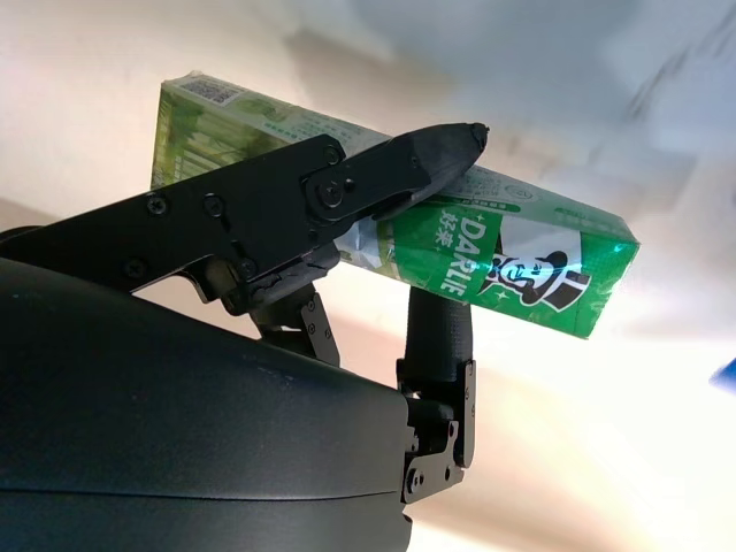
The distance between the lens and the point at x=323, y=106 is 20.4 centimeters.
